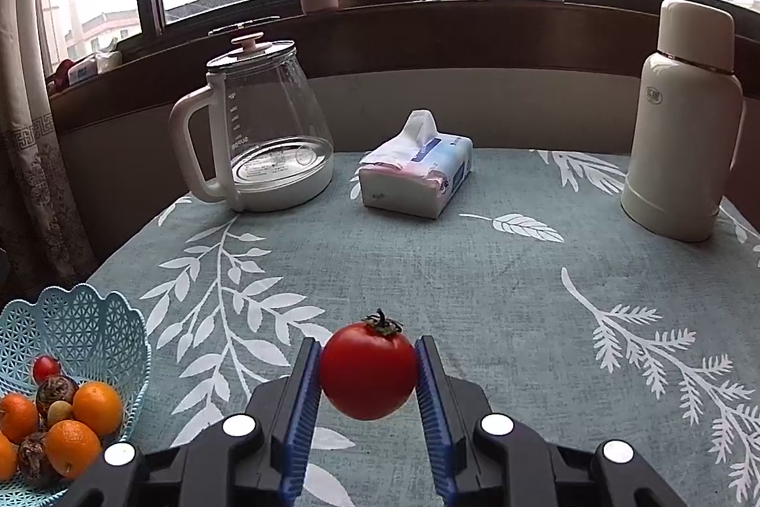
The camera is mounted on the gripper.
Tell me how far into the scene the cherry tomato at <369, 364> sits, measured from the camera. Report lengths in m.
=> 0.108 m
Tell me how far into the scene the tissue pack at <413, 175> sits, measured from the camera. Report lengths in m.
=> 0.405 m
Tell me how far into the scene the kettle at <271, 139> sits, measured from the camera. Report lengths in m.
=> 0.471 m
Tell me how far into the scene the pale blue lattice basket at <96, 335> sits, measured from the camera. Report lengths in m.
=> 0.278 m
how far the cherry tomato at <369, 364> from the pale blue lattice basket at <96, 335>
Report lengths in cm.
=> 28.9 cm
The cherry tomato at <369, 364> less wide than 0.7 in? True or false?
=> false
